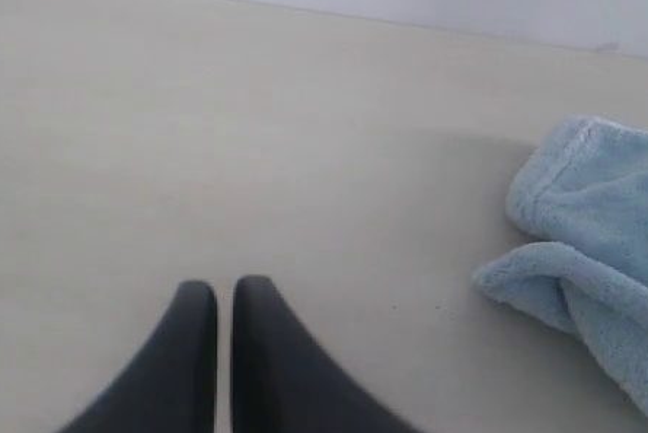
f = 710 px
how much left or right till im lined up with the towel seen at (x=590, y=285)
=> Right 6.5 in.
Depth of the towel from the viewer?
=> 12.8 in.
